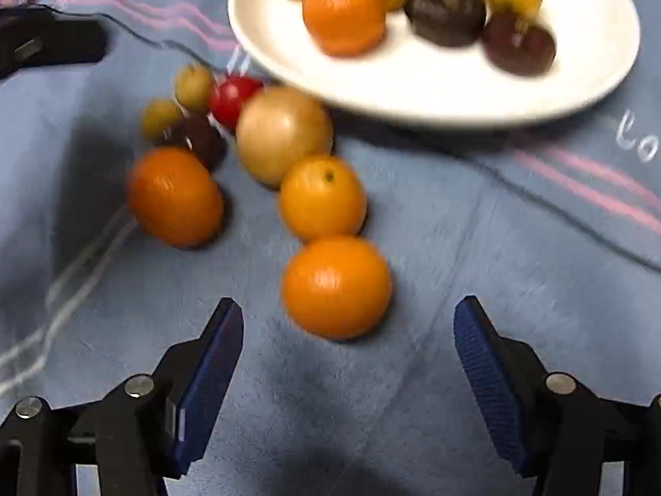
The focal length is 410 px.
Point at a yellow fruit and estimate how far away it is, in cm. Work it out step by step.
Position in the image: (321, 194)
Endpoints: (279, 203), (364, 191)
Span in the image = sqrt((364 - 279)^2 + (203 - 191)^2) = 86 px
Real span: about 3.3 cm
Depth = focal length * real span / span in the image = 410 * 3.3 / 86 = 15.7 cm
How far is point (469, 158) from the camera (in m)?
0.183
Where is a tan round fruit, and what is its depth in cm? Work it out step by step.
Position in the image: (284, 125)
Endpoints: (239, 158), (320, 105)
Span in the image = sqrt((320 - 239)^2 + (158 - 105)^2) = 97 px
Real span: about 4.3 cm
Depth = focal length * real span / span in the image = 410 * 4.3 / 97 = 18.2 cm
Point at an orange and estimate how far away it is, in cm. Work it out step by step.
Position in the image: (336, 289)
Endpoints: (281, 288), (391, 288)
Span in the image = 391 - 281 = 110 px
Real span: about 3.9 cm
Depth = focal length * real span / span in the image = 410 * 3.9 / 110 = 14.5 cm
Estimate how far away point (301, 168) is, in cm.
15.4
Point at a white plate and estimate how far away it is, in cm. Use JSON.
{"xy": [409, 81], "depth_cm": 20.6}
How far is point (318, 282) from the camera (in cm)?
13.6
